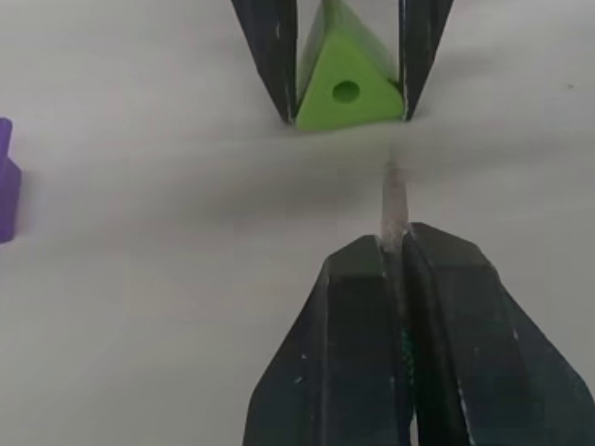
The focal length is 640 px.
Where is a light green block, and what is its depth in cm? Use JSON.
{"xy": [346, 68], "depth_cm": 17.8}
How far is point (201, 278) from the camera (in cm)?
15.3
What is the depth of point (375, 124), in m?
0.186
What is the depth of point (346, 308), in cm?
7.4
